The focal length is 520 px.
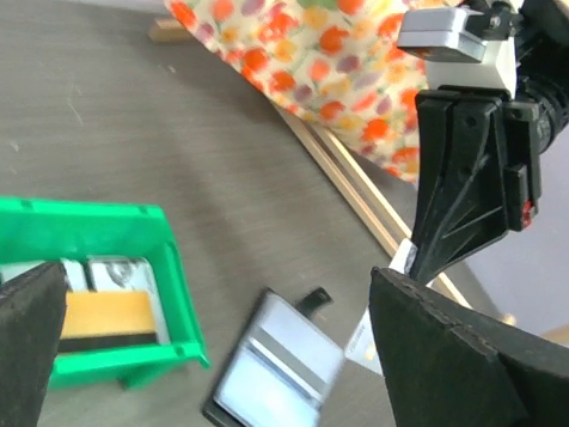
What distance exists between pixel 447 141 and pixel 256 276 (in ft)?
0.850

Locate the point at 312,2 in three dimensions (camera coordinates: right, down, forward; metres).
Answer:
(0.029, -0.232, 0.575)

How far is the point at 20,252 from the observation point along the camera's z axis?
1.172ft

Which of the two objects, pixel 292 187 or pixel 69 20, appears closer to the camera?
pixel 69 20

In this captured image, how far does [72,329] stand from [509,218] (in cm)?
31.5

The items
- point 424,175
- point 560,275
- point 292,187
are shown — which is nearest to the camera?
point 424,175

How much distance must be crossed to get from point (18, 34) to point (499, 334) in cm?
55.9

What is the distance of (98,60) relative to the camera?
56.5cm

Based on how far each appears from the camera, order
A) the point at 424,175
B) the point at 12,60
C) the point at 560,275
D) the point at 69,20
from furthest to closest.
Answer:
the point at 560,275 → the point at 69,20 → the point at 12,60 → the point at 424,175

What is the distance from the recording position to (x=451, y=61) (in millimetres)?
332

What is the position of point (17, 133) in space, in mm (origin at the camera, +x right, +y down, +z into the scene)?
(-242, -73, 443)

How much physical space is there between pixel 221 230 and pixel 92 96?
197 millimetres

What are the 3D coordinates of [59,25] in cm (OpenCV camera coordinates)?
(-25.4, -21.2, 55.4)

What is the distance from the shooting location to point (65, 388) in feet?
1.162

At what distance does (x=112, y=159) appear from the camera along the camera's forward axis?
500 millimetres

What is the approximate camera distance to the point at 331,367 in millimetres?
506

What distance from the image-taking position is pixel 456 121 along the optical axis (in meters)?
0.338

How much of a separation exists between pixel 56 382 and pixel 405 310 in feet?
0.861

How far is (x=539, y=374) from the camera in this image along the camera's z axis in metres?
0.075

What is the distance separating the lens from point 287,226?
0.616m

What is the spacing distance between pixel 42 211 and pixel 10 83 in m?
0.213

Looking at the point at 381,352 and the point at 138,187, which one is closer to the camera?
the point at 381,352
